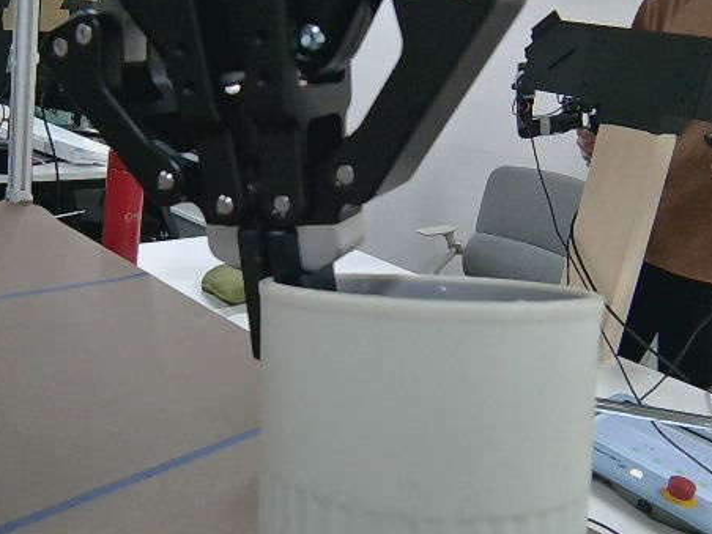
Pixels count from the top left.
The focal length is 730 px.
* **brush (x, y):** brush not visible
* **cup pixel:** [421, 449]
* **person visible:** 1
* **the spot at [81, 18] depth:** 19.7 cm
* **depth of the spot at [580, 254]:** 125.6 cm
